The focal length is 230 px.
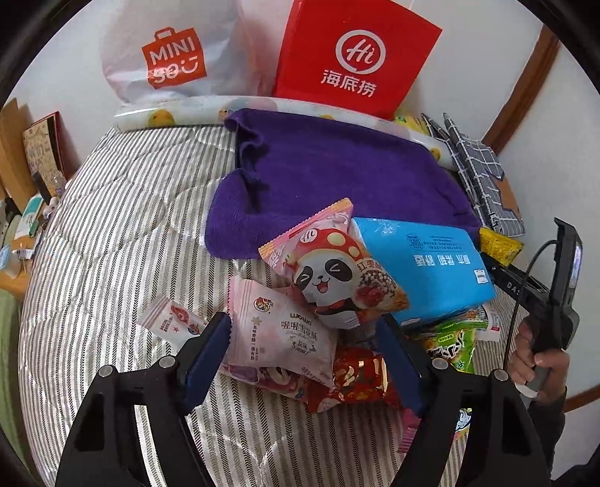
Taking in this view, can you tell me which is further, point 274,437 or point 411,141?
point 411,141

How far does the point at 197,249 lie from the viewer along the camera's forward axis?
187mm

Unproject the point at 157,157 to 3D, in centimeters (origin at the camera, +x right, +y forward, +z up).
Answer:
(-18.1, 24.0, 11.1)

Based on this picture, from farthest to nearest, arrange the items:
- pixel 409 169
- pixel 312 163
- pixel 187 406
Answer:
pixel 409 169 > pixel 312 163 > pixel 187 406

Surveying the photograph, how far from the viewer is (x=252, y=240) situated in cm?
17.9

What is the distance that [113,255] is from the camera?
0.160 m

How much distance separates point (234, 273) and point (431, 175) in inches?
14.04

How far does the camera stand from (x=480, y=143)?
46.6 cm

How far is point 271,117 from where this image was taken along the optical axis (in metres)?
0.290

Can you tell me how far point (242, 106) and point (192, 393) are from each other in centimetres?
32.8

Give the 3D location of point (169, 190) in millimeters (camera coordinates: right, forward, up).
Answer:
(-139, 217, 59)

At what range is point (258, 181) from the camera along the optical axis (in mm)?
233

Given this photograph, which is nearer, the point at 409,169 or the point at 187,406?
the point at 187,406

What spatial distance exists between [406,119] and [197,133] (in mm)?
419

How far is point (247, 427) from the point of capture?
0.382 feet

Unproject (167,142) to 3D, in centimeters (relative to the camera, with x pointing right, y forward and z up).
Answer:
(-18.3, 26.1, 14.2)

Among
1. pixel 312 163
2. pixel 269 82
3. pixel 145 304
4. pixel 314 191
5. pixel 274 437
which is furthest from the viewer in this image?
pixel 269 82

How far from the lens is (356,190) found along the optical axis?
0.278 m

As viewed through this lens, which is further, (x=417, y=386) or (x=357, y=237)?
(x=357, y=237)

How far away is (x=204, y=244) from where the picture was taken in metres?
0.193

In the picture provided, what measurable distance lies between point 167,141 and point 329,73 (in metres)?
0.272

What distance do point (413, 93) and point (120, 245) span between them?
647 mm

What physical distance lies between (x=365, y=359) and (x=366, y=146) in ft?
1.062
